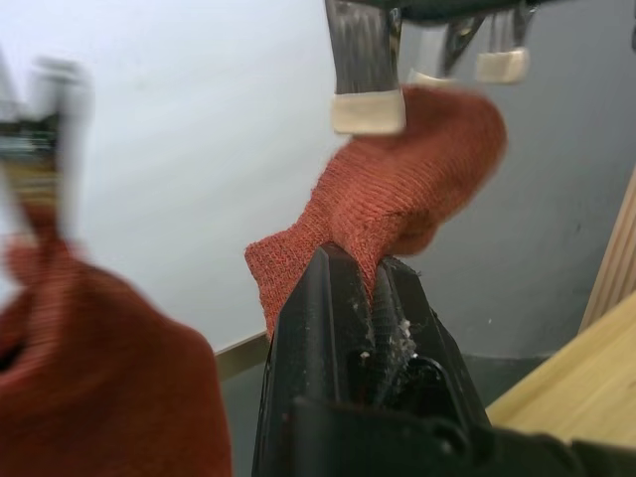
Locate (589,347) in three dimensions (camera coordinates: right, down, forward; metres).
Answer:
(0.197, 0.079, 0.278)

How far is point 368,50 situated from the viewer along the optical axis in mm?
98

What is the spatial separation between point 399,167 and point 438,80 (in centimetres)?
8.8

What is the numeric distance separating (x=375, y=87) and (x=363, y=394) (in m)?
0.076

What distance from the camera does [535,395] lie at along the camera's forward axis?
10.20 inches

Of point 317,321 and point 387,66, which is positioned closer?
point 317,321

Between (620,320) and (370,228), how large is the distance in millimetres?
298

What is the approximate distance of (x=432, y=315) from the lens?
0.070 meters

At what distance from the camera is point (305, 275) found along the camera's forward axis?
0.080 meters

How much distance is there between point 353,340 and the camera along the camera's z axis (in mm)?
63

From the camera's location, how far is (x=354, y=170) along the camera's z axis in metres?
0.107

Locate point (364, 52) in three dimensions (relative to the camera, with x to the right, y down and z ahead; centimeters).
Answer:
(1.2, -4.7, 9.8)

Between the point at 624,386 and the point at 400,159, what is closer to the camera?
the point at 400,159

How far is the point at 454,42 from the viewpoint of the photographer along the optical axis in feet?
0.525

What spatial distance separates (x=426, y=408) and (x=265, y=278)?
6.9 centimetres

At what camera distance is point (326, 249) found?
8.6cm

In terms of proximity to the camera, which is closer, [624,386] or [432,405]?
[432,405]
